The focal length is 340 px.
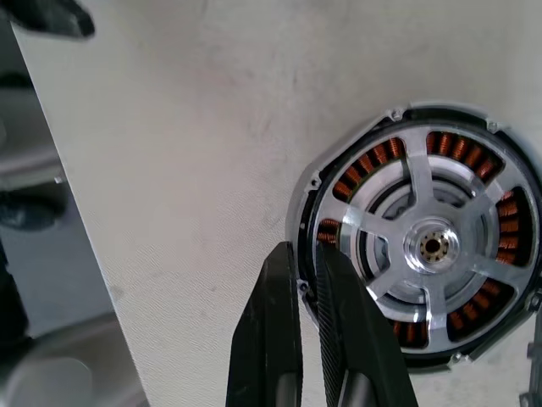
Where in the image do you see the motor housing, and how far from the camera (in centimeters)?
(355, 175), 10.0 centimeters

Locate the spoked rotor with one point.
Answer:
(431,246)

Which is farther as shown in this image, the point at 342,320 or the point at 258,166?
the point at 258,166

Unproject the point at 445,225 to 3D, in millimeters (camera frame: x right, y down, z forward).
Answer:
(51, 7, 95)

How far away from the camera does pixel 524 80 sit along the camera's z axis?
156 millimetres

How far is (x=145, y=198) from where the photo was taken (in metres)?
0.16

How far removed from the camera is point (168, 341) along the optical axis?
151 millimetres

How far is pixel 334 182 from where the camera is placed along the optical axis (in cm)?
9.8

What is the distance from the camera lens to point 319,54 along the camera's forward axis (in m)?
0.16

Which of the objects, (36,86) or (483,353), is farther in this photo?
(36,86)

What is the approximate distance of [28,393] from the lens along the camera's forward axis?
0.775ft

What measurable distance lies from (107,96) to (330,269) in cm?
14.1

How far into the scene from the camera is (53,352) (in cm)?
26.7

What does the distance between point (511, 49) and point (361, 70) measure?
73mm

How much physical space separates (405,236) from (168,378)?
12.2cm

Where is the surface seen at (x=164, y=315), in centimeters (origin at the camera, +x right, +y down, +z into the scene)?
(-4.7, 5.2, 15.3)

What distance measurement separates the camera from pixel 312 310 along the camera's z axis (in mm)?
102

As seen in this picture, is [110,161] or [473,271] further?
[110,161]

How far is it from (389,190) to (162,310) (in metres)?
0.11
